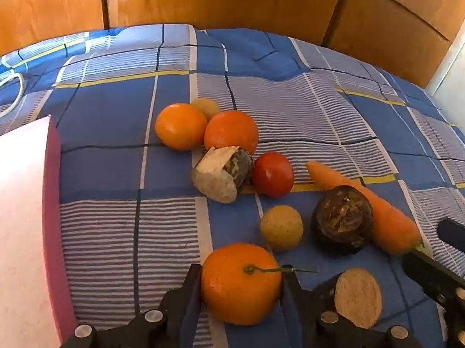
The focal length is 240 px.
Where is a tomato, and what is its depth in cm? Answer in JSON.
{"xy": [273, 174], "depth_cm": 15.2}
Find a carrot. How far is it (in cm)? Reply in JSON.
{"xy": [397, 234], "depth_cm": 13.9}
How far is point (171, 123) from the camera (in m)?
0.157
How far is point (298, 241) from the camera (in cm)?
13.9
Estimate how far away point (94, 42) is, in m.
0.256
